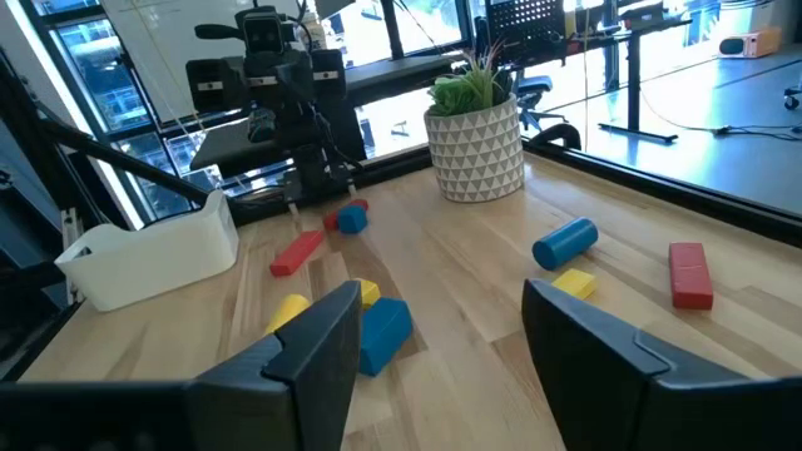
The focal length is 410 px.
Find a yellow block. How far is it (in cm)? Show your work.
Location: (574, 282)
Edges: (561, 274), (593, 291)
Span in the image = sqrt((593 - 561)^2 + (291 - 274)^2) = 36 px
Actual span: about 2.9 cm
Depth = focal length * actual span / span in the image = 410 * 2.9 / 36 = 33.0 cm
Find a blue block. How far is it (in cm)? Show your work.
Location: (389, 318)
Edges: (384, 366), (388, 298)
Span in the image = sqrt((388 - 384)^2 + (366 - 298)^2) = 68 px
Actual span: about 5.6 cm
Depth = focal length * actual span / span in the image = 410 * 5.6 / 68 = 33.8 cm
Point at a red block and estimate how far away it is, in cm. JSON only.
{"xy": [692, 286], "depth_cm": 31.0}
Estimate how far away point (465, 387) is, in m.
0.29
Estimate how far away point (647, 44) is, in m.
3.15
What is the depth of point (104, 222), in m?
0.66
